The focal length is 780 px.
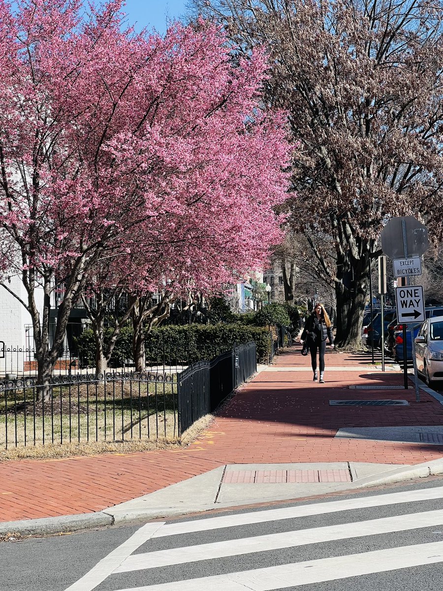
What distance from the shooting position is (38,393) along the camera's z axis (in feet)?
49.9

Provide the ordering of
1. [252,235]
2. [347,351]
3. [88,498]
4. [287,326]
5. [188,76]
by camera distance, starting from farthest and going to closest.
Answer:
[287,326], [347,351], [252,235], [188,76], [88,498]

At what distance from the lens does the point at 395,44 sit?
30.8m

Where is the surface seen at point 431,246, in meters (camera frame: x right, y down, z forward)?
(9.61, -2.21, 35.44)

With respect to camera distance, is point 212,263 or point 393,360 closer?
point 212,263

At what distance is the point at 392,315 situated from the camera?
3353 cm

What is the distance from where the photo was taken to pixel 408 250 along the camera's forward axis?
593 inches

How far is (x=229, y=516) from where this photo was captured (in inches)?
278

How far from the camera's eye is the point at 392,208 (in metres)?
27.6

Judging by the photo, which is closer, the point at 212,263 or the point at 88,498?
the point at 88,498

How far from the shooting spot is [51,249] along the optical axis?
12469 mm

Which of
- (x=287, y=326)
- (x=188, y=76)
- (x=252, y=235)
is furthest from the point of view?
(x=287, y=326)

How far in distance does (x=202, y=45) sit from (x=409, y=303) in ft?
19.6

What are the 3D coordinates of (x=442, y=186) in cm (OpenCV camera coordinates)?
(834, -409, 2923)

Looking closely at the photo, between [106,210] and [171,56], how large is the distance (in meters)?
2.92

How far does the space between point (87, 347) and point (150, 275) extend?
11863 millimetres

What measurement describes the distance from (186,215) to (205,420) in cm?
338

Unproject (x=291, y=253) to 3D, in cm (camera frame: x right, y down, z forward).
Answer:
(413, -245, 4572)

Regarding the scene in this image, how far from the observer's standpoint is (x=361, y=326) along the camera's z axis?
34562mm

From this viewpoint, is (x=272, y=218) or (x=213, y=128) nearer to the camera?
(x=213, y=128)

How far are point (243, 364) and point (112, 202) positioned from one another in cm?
775

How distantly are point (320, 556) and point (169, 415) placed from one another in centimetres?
778

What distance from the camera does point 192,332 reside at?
2648 cm
